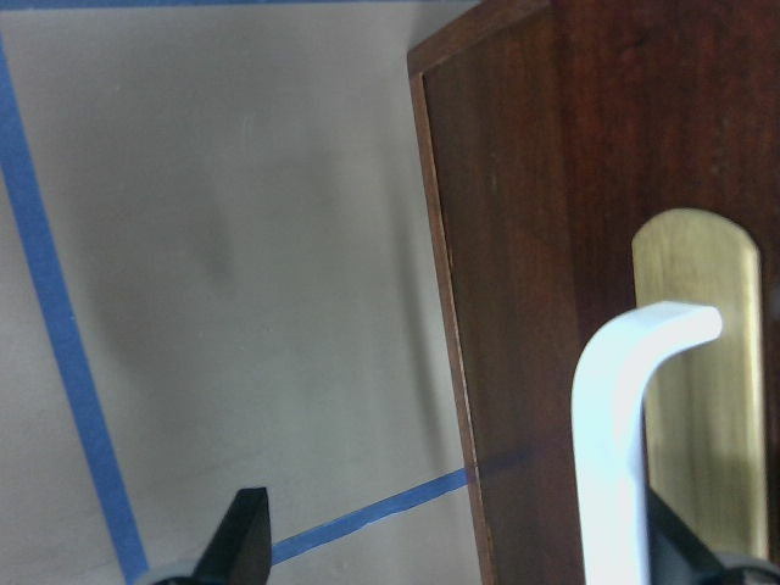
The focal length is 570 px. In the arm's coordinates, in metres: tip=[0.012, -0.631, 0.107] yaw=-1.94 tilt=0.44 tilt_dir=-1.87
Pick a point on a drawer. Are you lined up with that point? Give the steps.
Drawer: at (512, 245)
Spot straight below the gripper: (320, 404)
Gap right in the image ≈ 0.060 m
Gap up in the image ≈ 0.070 m
Image right, in the arm's axes = (cos(yaw), sin(yaw)) = (cos(-1.94), sin(-1.94)) = (-0.361, -0.933)
Image up, in the arm's axes = (-sin(yaw), cos(yaw)) = (0.933, -0.361)
Move = gap right * image right + gap up * image up = 0.060 * (-0.361, -0.933) + 0.070 * (0.933, -0.361) = (0.044, -0.081) m
Goal = tip + move = (0.012, -0.631) + (0.044, -0.081) = (0.056, -0.712) m
Length of the move = sqrt(0.044^2 + (-0.081)^2) = 0.092 m
Lined up (within 0.02 m)? 0.092 >= 0.02, so no
